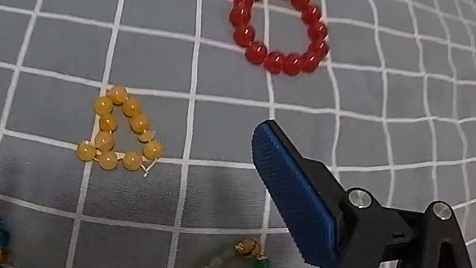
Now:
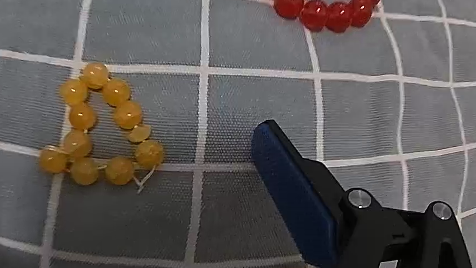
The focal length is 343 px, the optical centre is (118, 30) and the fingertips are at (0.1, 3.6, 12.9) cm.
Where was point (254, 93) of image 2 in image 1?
[226, 114]
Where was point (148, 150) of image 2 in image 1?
[152, 147]
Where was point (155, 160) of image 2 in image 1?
[157, 155]
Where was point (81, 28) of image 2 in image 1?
[108, 60]
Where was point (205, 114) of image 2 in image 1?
[191, 126]
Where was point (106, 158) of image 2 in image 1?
[123, 151]
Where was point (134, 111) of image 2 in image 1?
[144, 120]
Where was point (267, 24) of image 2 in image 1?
[239, 67]
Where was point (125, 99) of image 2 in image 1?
[138, 112]
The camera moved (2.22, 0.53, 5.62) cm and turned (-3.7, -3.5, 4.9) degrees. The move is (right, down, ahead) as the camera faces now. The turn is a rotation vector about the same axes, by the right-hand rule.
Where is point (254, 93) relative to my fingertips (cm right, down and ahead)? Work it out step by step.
Same point in image 1: (226, 114)
Lens distortion: too large to triangulate
Estimated depth ≈ 12.4 cm
Right of the camera ≈ 5.3 cm
Down from the camera ≈ 2.5 cm
From the fingertips = (right, down, depth) − fingertips = (5.3, 2.5, 12.4) − (0.1, 3.6, 12.9) = (5.2, -1.1, -0.5) cm
If I closed now, would that point be between the fingertips? no
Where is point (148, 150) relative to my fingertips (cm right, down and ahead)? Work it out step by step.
Same point in image 1: (152, 147)
Lens distortion: too large to triangulate
Estimated depth ≈ 11.3 cm
Right of the camera = (x − centre x) × depth ÷ focal length = (148 − 118) × 11.3 ÷ 343 = 1.0 cm
Down from the camera = (y − centre y) × depth ÷ focal length = (150 − 30) × 11.3 ÷ 343 = 4.0 cm
From the fingertips = (right, down, depth) − fingertips = (1.0, 4.0, 11.3) − (0.1, 3.6, 12.9) = (0.9, 0.4, -1.6) cm
If I closed now, would that point be between the fingertips? yes
